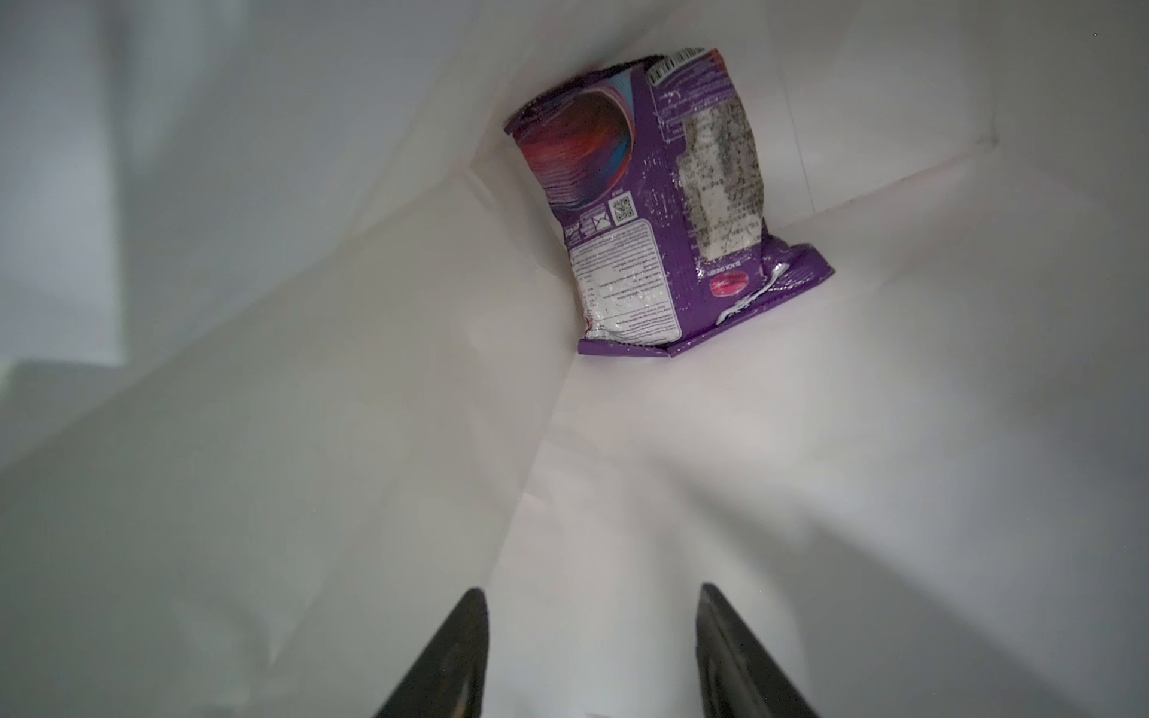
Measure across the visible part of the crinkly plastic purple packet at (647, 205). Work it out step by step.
Actual span ≈ 11.7 cm
Opposite edges: (566, 245), (755, 152)
Span in the image = √((755 − 566)² + (245 − 152)²) = 211 px
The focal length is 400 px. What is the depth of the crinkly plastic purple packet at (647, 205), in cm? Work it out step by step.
Distance from the camera = focal length × actual span / span in the image = 400 × 11.7 / 211 = 22.2 cm
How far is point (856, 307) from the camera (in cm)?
22.8
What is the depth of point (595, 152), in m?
0.227
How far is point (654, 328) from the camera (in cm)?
26.4
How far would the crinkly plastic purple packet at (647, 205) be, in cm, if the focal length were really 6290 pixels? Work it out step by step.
Distance from the camera = focal length × actual span / span in the image = 6290 × 11.7 / 211 = 348.8 cm
